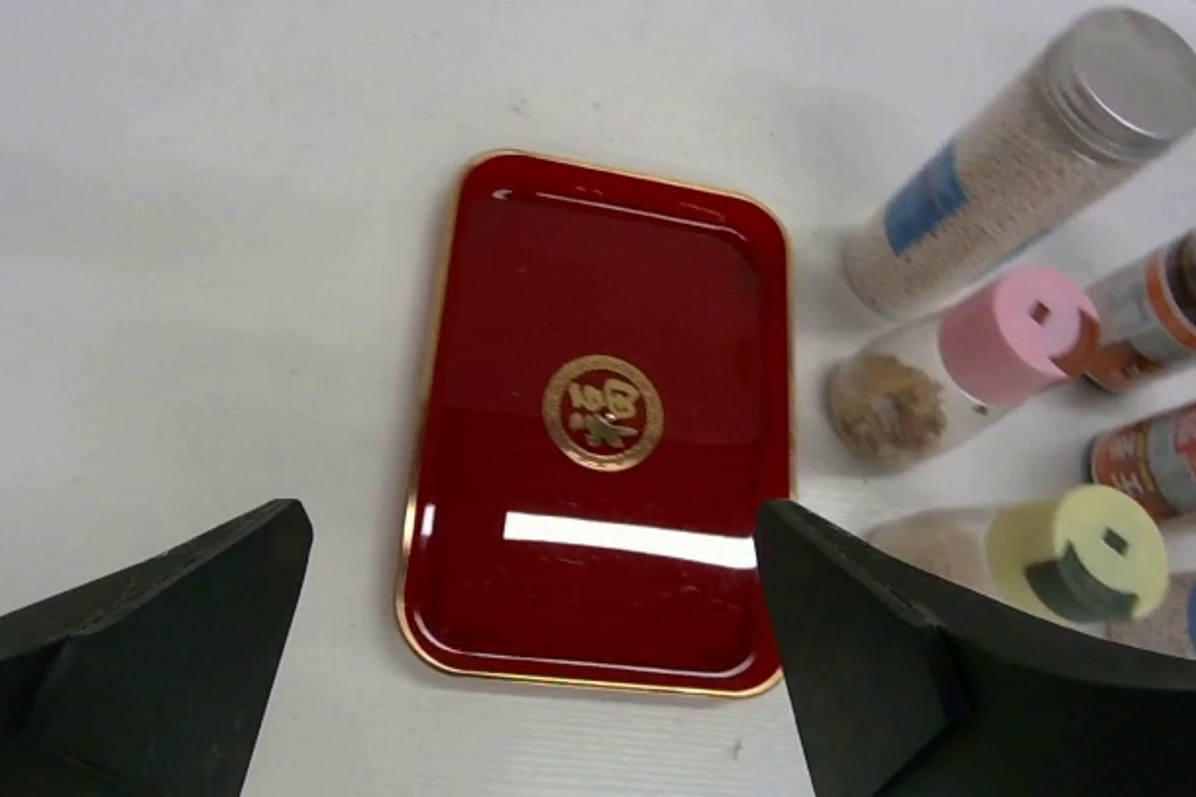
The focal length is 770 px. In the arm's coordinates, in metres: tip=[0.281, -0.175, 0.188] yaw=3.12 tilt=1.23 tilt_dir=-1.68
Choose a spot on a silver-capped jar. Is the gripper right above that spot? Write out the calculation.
Silver-capped jar: at (1102, 103)
Going straight down, the gripper lands at: (444, 616)
Offset right in the picture ≈ 0.206 m
Offset up in the picture ≈ 0.160 m
Picture right, in the arm's axes = (cos(yaw), sin(yaw)) = (cos(3.12), sin(3.12)) = (-1.000, 0.022)
Picture up, in the arm's axes = (-sin(yaw), cos(yaw)) = (-0.022, -1.000)
Move = offset right × picture right + offset up × picture up = 0.206 × (-1.000, 0.022) + 0.160 × (-0.022, -1.000) = (-0.210, -0.155) m
Target = tip + move = (0.281, -0.175) + (-0.210, -0.155) = (0.071, -0.330) m
Distance to move = √((-0.210)² + (-0.155)²) = 0.261 m
Lined up (within 0.02 m)? 0.261 ≥ 0.02, so no
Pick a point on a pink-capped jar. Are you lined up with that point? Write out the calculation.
Pink-capped jar: at (957, 368)
Going straight down, the gripper lands at: (444, 616)
Offset right in the picture ≈ 0.190 m
Offset up in the picture ≈ 0.090 m
Picture right, in the arm's axes = (cos(yaw), sin(yaw)) = (cos(3.12), sin(3.12)) = (-1.000, 0.022)
Picture up, in the arm's axes = (-sin(yaw), cos(yaw)) = (-0.022, -1.000)
Move = offset right × picture right + offset up × picture up = 0.190 × (-1.000, 0.022) + 0.090 × (-0.022, -1.000) = (-0.192, -0.086) m
Target = tip + move = (0.281, -0.175) + (-0.192, -0.086) = (0.089, -0.261) m
Distance to move = √((-0.192)² + (-0.086)²) = 0.210 m
Lined up (within 0.02 m)? 0.210 ≥ 0.02, so no
